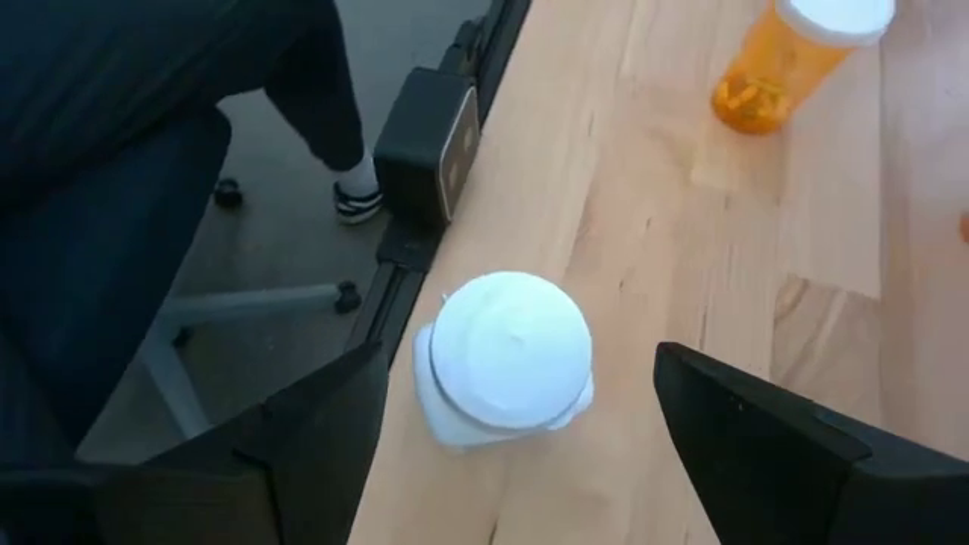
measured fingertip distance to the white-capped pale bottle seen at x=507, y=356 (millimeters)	4
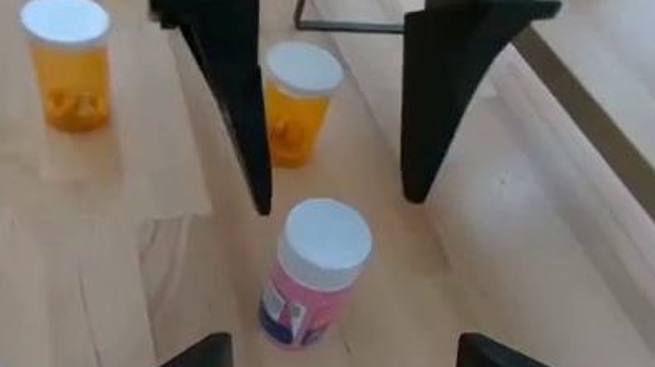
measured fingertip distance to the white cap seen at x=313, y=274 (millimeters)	114
